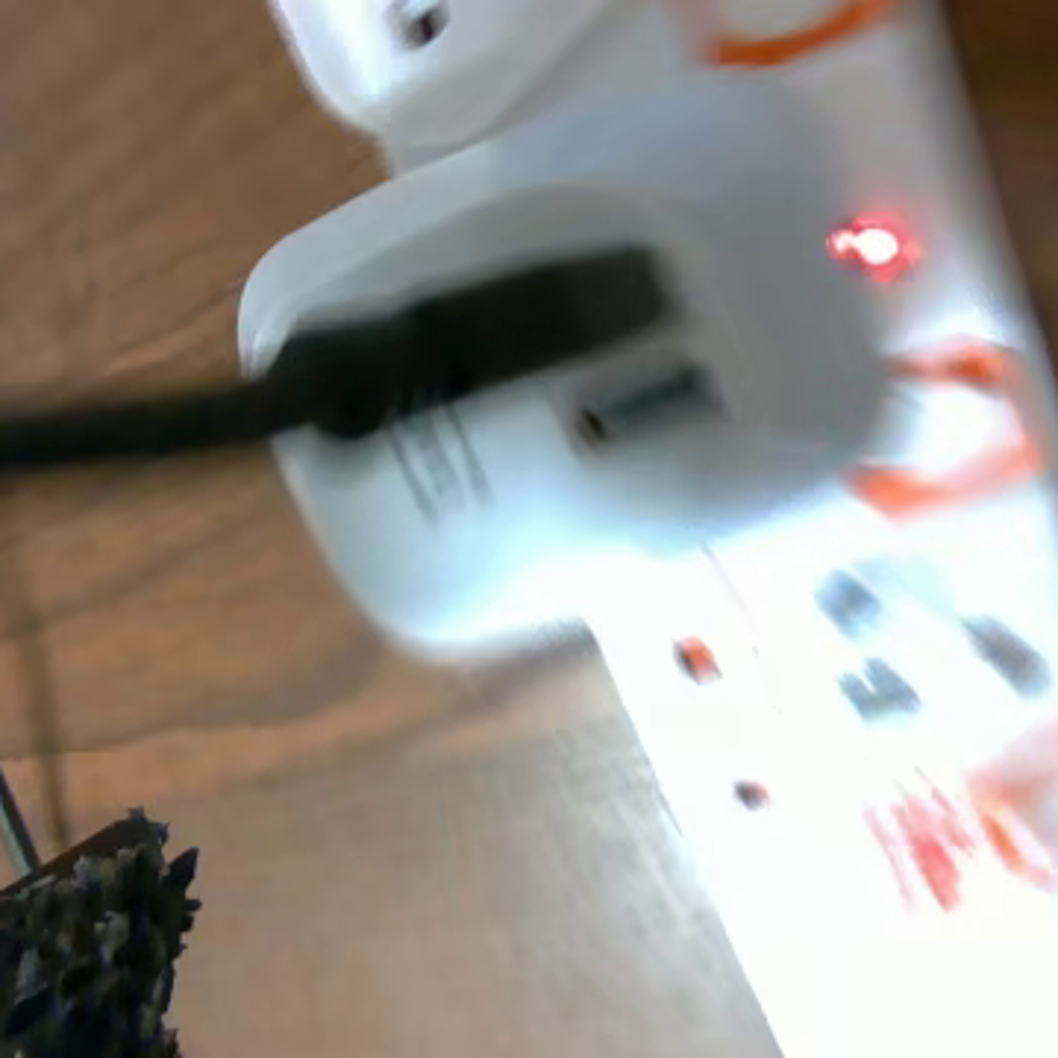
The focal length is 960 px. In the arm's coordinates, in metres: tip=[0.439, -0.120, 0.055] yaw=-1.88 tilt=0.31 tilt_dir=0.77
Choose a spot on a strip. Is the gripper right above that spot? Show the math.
Strip: pixel (921, 706)
Where the gripper would land: (699, 692)
Offset right in the image ≈ 0.030 m
Offset up in the image ≈ 0.002 m
Image right, in the arm's axes = (cos(yaw), sin(yaw)) = (cos(-1.88), sin(-1.88)) = (-0.304, -0.953)
Image up, in the arm's axes = (-sin(yaw), cos(yaw)) = (0.953, -0.304)
Move = offset right × image right + offset up × image up = 0.030 × (-0.304, -0.953) + 0.002 × (0.953, -0.304) = (-0.007, -0.029) m
New position = tip + move = (0.439, -0.120) + (-0.007, -0.029) = (0.432, -0.149) m
Distance to move = √((-0.007)² + (-0.029)²) = 0.030 m
Lined up (within 0.02 m)? 0.030 ≥ 0.02, so no
